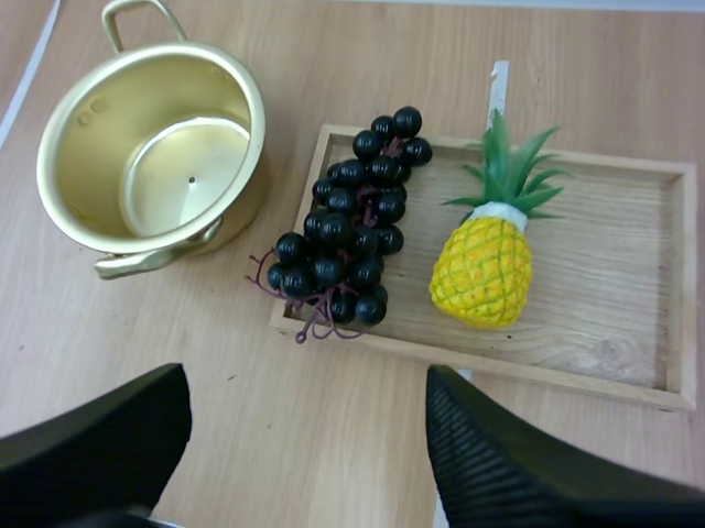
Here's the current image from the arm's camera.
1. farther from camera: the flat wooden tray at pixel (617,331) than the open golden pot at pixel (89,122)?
No
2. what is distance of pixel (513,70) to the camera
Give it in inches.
About 13.6 in
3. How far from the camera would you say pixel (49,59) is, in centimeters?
About 42.0 cm
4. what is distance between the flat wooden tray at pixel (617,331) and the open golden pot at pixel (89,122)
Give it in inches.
About 15.9 in
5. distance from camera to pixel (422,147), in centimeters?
About 29.1 cm
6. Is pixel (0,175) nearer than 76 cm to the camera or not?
Yes
